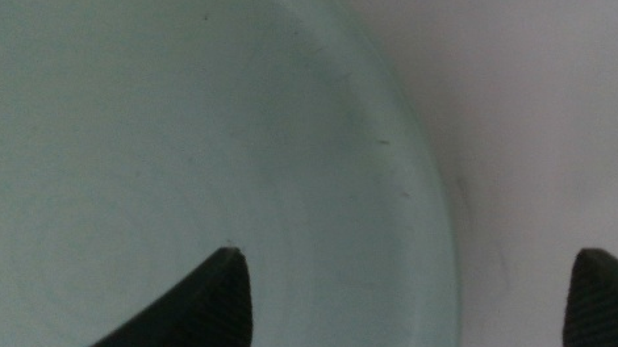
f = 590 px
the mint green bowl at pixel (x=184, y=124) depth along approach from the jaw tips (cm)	4
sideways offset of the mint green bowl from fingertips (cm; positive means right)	-5
